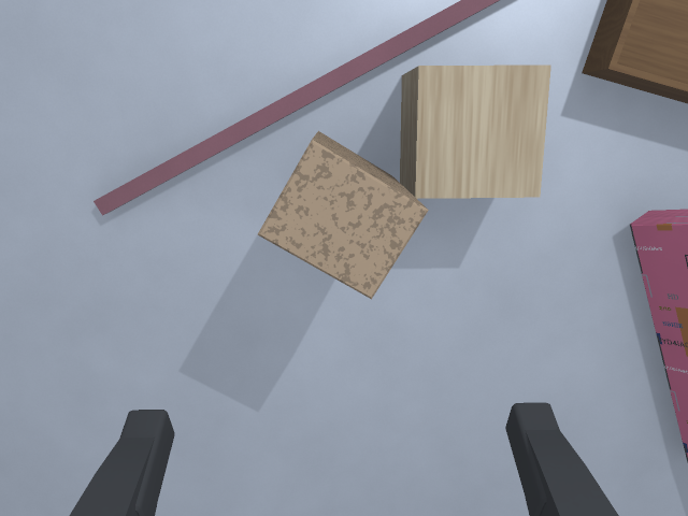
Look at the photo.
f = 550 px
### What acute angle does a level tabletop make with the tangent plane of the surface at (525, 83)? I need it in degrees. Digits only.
0

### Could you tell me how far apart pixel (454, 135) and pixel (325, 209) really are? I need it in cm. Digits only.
8

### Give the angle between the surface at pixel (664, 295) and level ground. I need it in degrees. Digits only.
59

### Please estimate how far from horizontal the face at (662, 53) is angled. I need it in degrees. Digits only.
0

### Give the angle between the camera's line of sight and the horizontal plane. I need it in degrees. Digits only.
75

